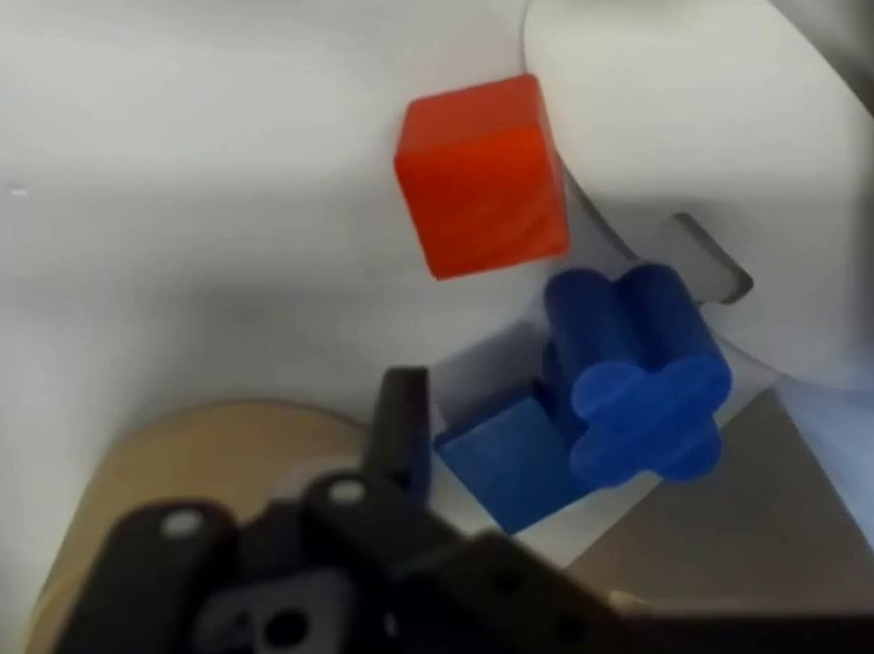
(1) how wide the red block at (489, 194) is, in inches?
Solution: roughly 1.2 inches
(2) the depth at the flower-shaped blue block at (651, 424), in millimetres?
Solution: It's about 194 millimetres away.
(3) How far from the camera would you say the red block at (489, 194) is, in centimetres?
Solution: Roughly 17.7 centimetres from the viewpoint.
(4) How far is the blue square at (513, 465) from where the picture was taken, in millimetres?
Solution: I'd say 227 millimetres.
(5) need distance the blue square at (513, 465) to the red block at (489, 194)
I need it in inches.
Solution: 3.1 inches or so.
